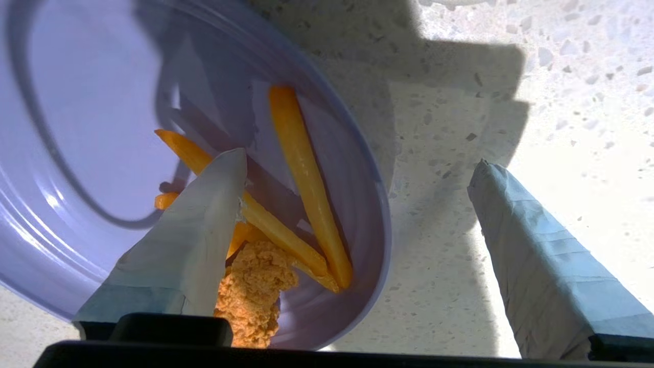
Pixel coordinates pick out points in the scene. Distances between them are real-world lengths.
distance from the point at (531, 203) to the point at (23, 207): 21.4 cm
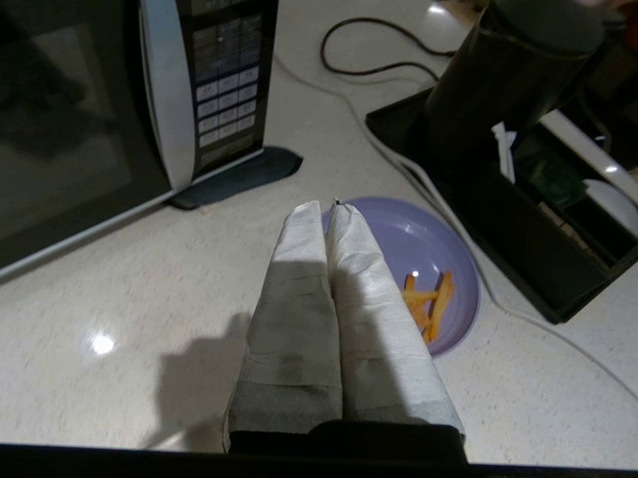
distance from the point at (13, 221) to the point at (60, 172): 5.8 cm
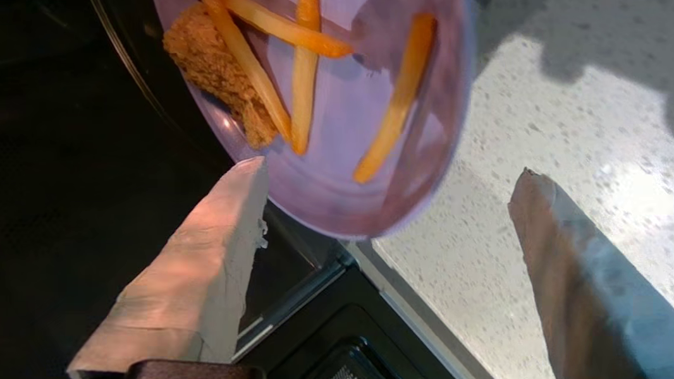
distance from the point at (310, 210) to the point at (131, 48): 22.5 cm
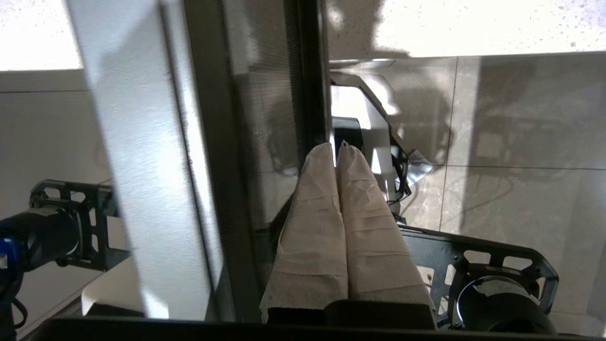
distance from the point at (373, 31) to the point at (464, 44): 9.0 cm
